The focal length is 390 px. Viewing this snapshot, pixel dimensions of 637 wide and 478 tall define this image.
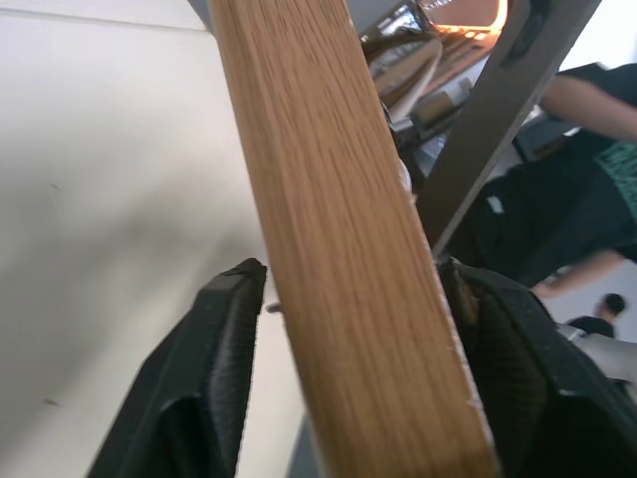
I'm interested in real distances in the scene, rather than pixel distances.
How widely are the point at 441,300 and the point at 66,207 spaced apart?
0.244 metres

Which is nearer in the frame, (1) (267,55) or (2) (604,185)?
(1) (267,55)

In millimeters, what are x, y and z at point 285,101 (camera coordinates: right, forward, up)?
(-8, 92, 33)

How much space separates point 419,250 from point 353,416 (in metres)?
0.034

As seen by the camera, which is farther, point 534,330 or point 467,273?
point 467,273

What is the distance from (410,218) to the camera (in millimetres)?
82

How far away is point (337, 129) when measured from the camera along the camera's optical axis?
90mm

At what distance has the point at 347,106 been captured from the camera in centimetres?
9.3

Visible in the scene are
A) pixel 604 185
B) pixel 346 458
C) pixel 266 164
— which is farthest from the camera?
pixel 604 185

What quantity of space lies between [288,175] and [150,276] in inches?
8.44

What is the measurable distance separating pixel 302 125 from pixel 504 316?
5.8 cm

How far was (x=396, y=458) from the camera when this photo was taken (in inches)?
2.59

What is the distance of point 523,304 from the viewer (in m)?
0.075

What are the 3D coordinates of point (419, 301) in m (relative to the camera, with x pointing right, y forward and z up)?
(0.019, 0.074, -0.012)

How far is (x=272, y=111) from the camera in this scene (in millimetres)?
91

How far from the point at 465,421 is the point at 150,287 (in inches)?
9.37

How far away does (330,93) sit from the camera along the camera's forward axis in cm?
9.4

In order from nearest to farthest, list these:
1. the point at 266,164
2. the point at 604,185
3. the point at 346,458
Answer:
the point at 346,458, the point at 266,164, the point at 604,185

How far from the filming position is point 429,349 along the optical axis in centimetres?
7.1

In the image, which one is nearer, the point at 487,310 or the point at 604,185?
the point at 487,310

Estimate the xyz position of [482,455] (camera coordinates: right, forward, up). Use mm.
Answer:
(28, 65, -36)

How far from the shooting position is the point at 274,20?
100 mm
